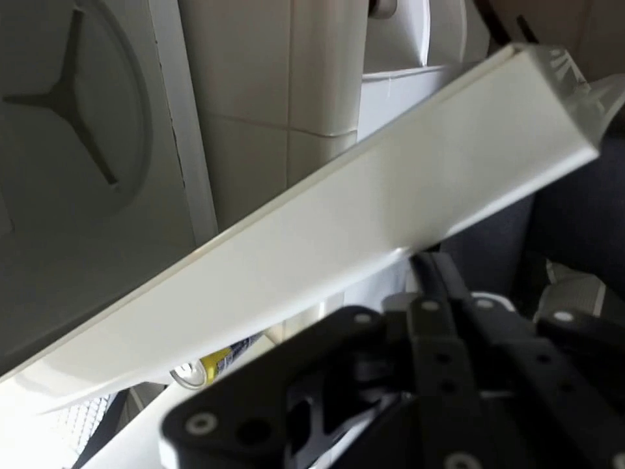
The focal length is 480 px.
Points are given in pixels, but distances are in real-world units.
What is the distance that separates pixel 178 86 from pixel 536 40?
3.324 feet

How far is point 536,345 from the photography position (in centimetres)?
9.9

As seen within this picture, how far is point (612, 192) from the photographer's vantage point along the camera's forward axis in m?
0.80

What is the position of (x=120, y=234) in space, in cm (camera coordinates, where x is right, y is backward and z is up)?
(-24.0, -61.4, 0.0)

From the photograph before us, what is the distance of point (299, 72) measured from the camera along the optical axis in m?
0.48

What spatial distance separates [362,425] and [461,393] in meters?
0.04

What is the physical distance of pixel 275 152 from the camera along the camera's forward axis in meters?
0.52

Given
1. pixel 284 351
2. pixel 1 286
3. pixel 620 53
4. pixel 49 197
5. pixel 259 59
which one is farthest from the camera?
pixel 620 53

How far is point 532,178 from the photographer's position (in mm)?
130

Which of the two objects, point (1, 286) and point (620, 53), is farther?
point (620, 53)

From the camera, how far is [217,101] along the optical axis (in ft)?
1.76

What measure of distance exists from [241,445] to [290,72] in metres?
0.44

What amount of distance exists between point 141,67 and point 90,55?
0.08 m

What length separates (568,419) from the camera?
7.7 centimetres

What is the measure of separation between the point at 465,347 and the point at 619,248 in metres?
0.89

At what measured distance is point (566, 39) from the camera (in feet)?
3.74

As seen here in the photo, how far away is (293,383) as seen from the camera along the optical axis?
0.317ft

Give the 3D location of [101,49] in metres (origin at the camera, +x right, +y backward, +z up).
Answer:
(-0.226, -0.529, 0.198)

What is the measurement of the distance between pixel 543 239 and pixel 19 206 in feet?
2.85

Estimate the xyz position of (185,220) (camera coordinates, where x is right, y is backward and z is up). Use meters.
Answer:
(-0.144, -0.556, 0.016)

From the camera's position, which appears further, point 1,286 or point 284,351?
point 1,286

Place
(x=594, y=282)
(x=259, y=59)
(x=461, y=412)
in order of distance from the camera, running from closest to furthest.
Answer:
(x=461, y=412)
(x=259, y=59)
(x=594, y=282)

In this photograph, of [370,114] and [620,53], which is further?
[620,53]
